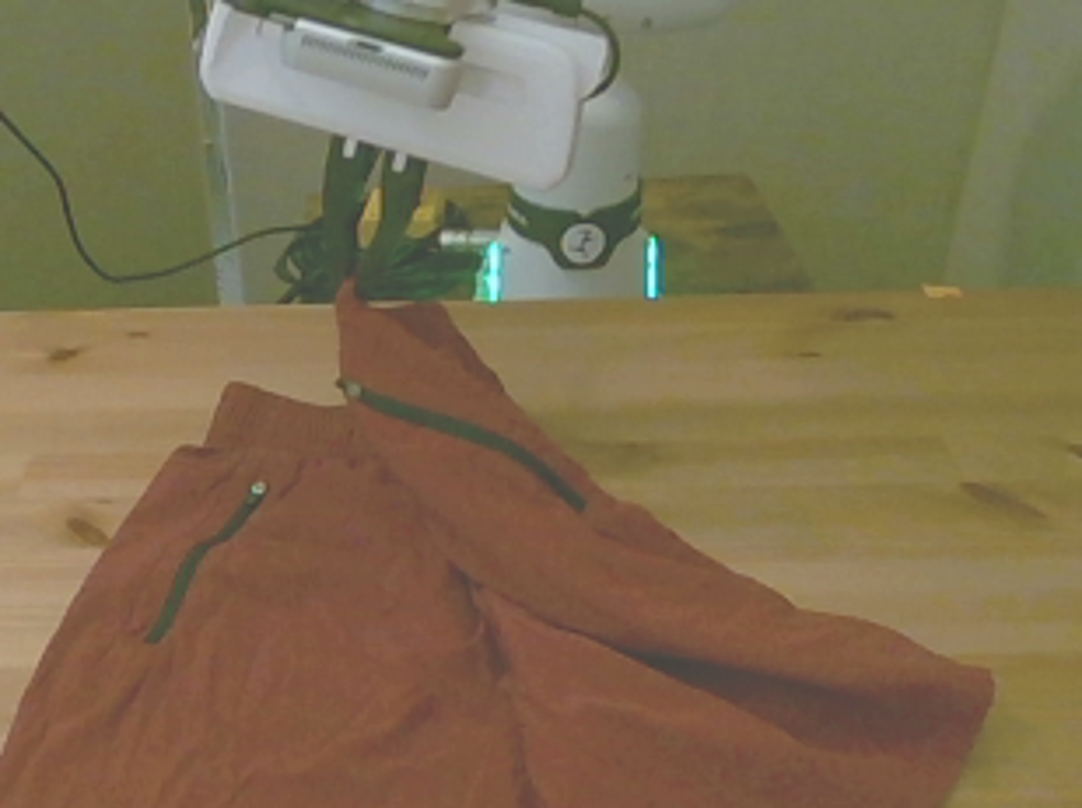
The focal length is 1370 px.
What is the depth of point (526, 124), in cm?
68.4
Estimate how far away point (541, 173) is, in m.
0.692
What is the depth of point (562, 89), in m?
0.672
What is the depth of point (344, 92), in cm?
70.4
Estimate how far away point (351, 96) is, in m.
0.703
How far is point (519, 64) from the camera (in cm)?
67.3
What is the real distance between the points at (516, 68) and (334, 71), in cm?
9.5
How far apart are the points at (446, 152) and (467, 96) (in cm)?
3.1
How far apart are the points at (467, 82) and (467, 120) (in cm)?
1.9
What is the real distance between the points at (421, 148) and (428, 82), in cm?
3.4
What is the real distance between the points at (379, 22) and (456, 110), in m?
0.059
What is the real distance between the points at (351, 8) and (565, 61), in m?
0.109
